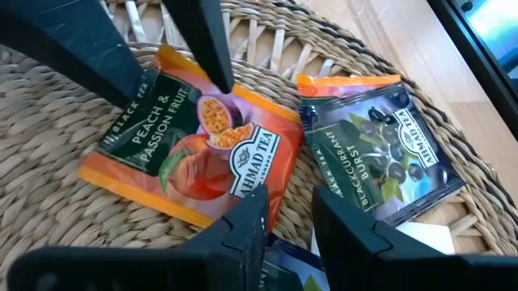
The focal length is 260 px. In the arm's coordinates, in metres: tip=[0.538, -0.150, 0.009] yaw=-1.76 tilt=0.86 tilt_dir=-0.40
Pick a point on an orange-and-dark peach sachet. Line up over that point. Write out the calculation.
Orange-and-dark peach sachet: pixel (199, 153)
Going straight down, the gripper lands at: (285, 193)
Error right in the picture ≈ -0.036 m
Error up in the picture ≈ 0.011 m
Picture right, in the arm's axes = (cos(yaw), sin(yaw)) = (cos(-1.76), sin(-1.76)) = (-0.188, -0.982)
Picture up, in the arm's axes = (-sin(yaw), cos(yaw)) = (0.982, -0.188)
Move = error right × picture right + error up × picture up = -0.036 × (-0.188, -0.982) + 0.011 × (0.982, -0.188) = (0.018, 0.033) m
New position = tip + move = (0.538, -0.150) + (0.018, 0.033) = (0.556, -0.117) m
Length of the move = √(0.018² + 0.033²) = 0.038 m
Lined up to begin with (within 0.02 m)? 0.038 ≥ 0.02, so no
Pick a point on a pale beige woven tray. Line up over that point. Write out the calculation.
Pale beige woven tray: pixel (48, 218)
Going straight down, the gripper lands at: (285, 193)
Error right in the picture ≈ -0.082 m
Error up in the picture ≈ -0.016 m
Picture right, in the arm's axes = (cos(yaw), sin(yaw)) = (cos(-1.76), sin(-1.76)) = (-0.188, -0.982)
Picture up, in the arm's axes = (-sin(yaw), cos(yaw)) = (0.982, -0.188)
Move = error right × picture right + error up × picture up = -0.082 × (-0.188, -0.982) + (-0.016) × (0.982, -0.188) = (0.000, 0.084) m
New position = tip + move = (0.538, -0.150) + (0.000, 0.084) = (0.538, -0.066) m
Length of the move = √(0.000² + 0.084²) = 0.084 m
Lined up to begin with (within 0.02 m)? 0.084 ≥ 0.02, so no
